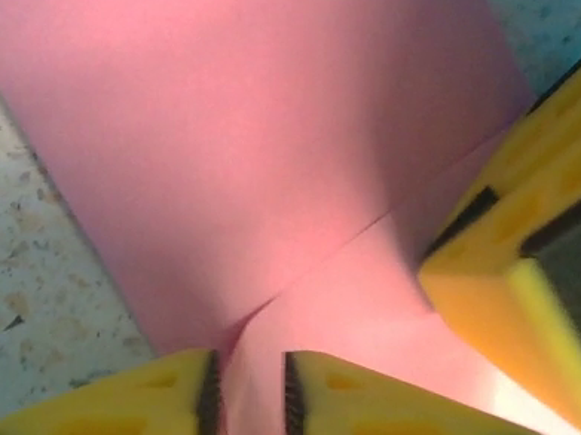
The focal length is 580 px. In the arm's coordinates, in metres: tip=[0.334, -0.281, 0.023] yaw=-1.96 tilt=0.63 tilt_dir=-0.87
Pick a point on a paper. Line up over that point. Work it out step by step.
Paper: at (214, 64)
Where the gripper would land: (233, 363)
Error right in the picture ~ -0.004 m
Error up in the picture ~ 0.054 m
Picture right, in the arm's axes = (cos(yaw), sin(yaw)) = (cos(-1.96), sin(-1.96)) = (-0.379, -0.925)
Picture up, in the arm's axes = (-sin(yaw), cos(yaw)) = (0.925, -0.379)
Move = error right * picture right + error up * picture up = -0.004 * (-0.379, -0.925) + 0.054 * (0.925, -0.379) = (0.051, -0.017) m
Goal = tip + move = (0.334, -0.281) + (0.051, -0.017) = (0.385, -0.298) m
Length of the move = sqrt(0.051**2 + (-0.017)**2) = 0.054 m
Lined up before the move (within 0.02 m)? 0.054 >= 0.02, so no
